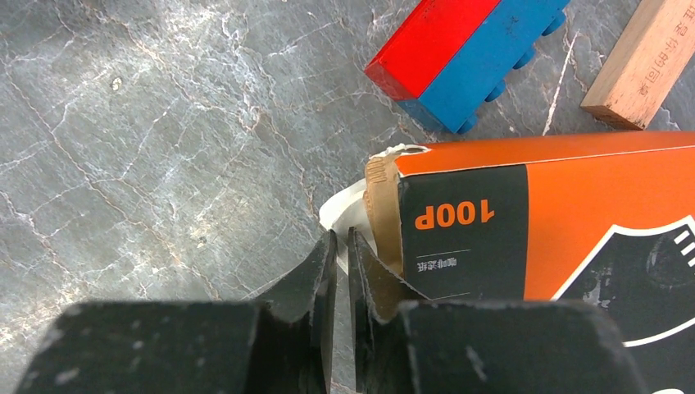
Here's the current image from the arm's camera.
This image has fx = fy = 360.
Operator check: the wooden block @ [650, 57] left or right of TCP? The answer is right.
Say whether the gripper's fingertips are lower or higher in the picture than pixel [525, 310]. In the picture, the gripper's fingertips appear higher than pixel [525, 310].
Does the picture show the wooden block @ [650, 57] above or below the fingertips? In the picture, the wooden block @ [650, 57] is above the fingertips.
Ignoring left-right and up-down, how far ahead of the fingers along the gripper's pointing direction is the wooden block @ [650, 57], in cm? 5.8 cm in the pointing direction.
